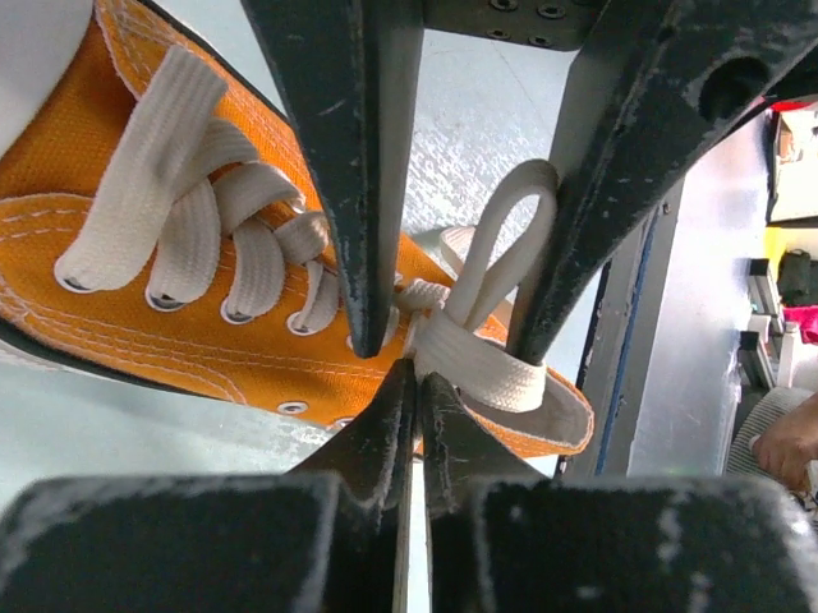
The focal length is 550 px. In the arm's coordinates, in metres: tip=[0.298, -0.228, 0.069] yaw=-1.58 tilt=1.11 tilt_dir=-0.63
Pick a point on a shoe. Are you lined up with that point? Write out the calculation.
Shoe: pixel (123, 262)
Spot straight below the gripper: (278, 350)
Error right in the picture: about -0.071 m
Error up in the picture: about 0.029 m
Picture right, in the arm's axes = (cos(yaw), sin(yaw)) = (cos(-1.58), sin(-1.58)) = (-0.009, -1.000)
Picture up, in the arm's axes = (-sin(yaw), cos(yaw)) = (1.000, -0.009)
Move = error right * picture right + error up * picture up = -0.071 * (-0.009, -1.000) + 0.029 * (1.000, -0.009) = (0.030, 0.071) m
Goal = tip + move = (0.298, -0.228) + (0.030, 0.071) = (0.328, -0.157) m
Length of the move = sqrt(0.030^2 + 0.071^2) = 0.077 m
Lined up (within 0.02 m)? 0.077 >= 0.02, so no
